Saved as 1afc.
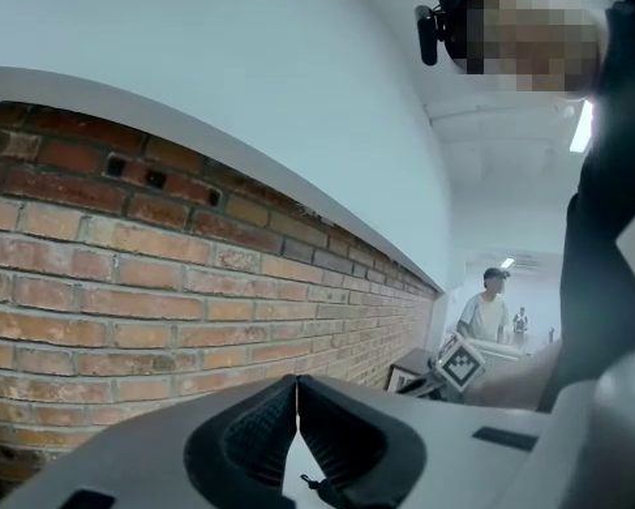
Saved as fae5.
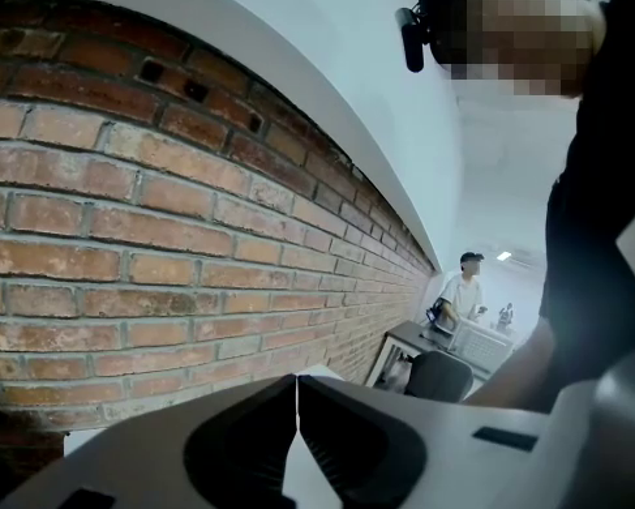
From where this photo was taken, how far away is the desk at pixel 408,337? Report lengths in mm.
The desk at pixel 408,337 is at a depth of 1433 millimeters.

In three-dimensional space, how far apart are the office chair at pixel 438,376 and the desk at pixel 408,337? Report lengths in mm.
The segment joining the office chair at pixel 438,376 and the desk at pixel 408,337 has a length of 411 millimeters.

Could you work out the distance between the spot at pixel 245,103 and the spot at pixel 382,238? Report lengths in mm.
As the crow flies, the spot at pixel 245,103 to the spot at pixel 382,238 is 749 millimeters.

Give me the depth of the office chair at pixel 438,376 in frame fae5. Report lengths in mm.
The office chair at pixel 438,376 in frame fae5 lies at roughly 1044 millimeters from the camera.

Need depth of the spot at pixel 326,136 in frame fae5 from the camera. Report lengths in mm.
The distance between the camera and the spot at pixel 326,136 in frame fae5 comes out to 480 millimeters.

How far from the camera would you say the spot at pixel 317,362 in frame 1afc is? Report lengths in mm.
The distance between the lens and the spot at pixel 317,362 in frame 1afc is 641 millimeters.

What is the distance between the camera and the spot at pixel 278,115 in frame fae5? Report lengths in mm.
The z-distance from the camera to the spot at pixel 278,115 in frame fae5 is 362 millimeters.

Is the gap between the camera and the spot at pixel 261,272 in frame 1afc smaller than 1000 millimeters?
Yes.

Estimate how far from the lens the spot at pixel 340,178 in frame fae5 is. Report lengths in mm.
From where the picture was taken, the spot at pixel 340,178 in frame fae5 is about 561 millimeters away.

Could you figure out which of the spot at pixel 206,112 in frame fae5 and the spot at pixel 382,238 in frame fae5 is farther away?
Between the spot at pixel 206,112 in frame fae5 and the spot at pixel 382,238 in frame fae5, the one lying at greater depth is the spot at pixel 382,238 in frame fae5.

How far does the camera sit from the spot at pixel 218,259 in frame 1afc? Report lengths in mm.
From where the picture was taken, the spot at pixel 218,259 in frame 1afc is about 381 millimeters away.

